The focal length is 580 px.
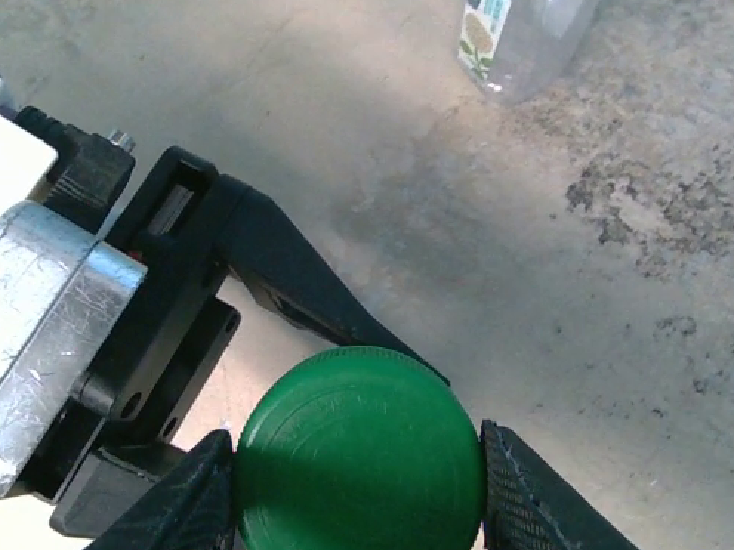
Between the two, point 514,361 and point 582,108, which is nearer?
point 514,361

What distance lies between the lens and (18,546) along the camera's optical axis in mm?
279

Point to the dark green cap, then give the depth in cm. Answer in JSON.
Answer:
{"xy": [358, 478], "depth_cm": 9.2}

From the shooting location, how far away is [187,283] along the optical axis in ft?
0.495

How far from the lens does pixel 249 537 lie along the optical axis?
9.2 centimetres

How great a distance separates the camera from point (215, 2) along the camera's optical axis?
37.8cm

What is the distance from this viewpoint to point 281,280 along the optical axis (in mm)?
156

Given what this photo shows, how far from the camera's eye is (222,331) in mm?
198

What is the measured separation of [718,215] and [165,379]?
0.305 metres

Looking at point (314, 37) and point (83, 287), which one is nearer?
point (83, 287)

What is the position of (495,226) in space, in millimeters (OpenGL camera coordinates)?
(71, 27, -327)

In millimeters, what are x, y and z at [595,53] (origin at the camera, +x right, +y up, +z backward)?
(143, 138, -361)

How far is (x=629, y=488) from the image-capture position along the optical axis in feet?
0.933

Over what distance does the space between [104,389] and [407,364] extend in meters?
0.085

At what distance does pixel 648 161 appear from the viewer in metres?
0.337

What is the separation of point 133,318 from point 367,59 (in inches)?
10.56

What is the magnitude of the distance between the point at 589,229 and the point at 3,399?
303 millimetres

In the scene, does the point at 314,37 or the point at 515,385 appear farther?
the point at 314,37
